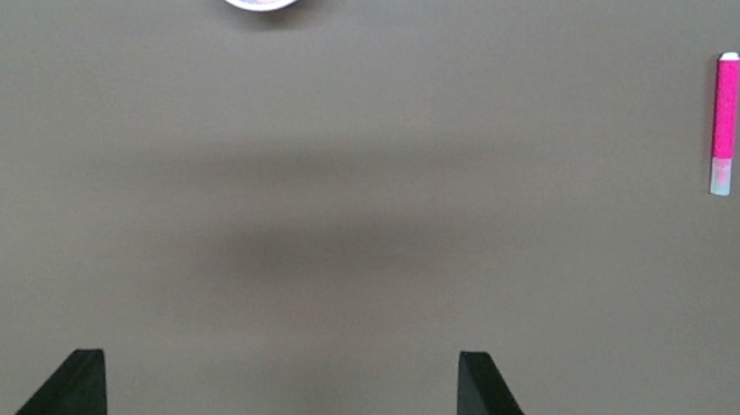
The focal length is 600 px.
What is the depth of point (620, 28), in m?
0.53
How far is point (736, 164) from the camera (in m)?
0.56
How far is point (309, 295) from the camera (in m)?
0.59
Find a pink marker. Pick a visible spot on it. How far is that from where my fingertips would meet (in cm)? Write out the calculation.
Where the fingertips would meet: pixel (283, 365), depth: about 16.4 cm
Pink marker: pixel (729, 67), depth: about 52.8 cm
Ahead = object depth - fingertip depth = 52.8 - 16.4 = 36.4 cm
Right of the fingertips: about 37.4 cm
Down from the fingertips: about -12.7 cm
Total distance = sqrt(ahead^2 + right^2 + down^2) = sqrt(36.4^2 + 37.4^2 + (-12.7)^2) = 53.7 cm
